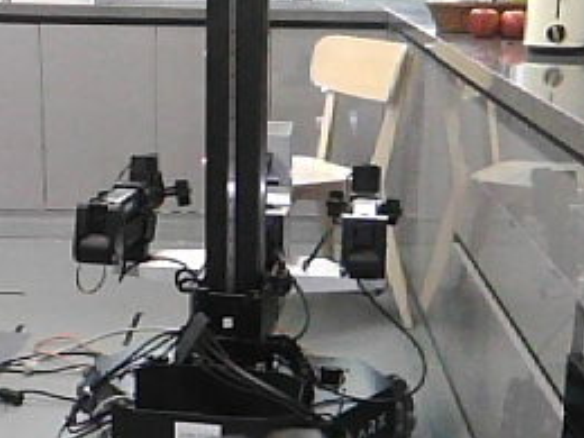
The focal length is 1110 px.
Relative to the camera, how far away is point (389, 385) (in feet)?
7.839

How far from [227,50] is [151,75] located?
6.671ft

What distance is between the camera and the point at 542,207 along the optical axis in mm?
1603

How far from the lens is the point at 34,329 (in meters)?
3.110

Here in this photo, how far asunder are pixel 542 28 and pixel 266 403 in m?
0.944

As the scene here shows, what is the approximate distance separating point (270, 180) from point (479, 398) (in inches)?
25.10

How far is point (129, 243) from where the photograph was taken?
89.26 inches

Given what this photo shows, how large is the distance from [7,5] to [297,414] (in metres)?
2.486

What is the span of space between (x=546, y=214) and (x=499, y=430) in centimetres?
52.7

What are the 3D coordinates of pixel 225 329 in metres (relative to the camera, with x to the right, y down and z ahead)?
(-0.130, 0.215, 2.169)

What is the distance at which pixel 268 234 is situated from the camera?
233.7 cm

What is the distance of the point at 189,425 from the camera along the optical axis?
1907 millimetres

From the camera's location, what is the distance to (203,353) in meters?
2.016

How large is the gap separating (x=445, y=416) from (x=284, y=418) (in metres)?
0.618

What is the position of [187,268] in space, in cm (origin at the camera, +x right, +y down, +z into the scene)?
(-21.6, 10.1, 228.4)

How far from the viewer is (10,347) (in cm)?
293.6

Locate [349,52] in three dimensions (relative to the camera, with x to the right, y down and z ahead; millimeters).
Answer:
(167, -489, 3273)

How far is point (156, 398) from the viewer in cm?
203.8
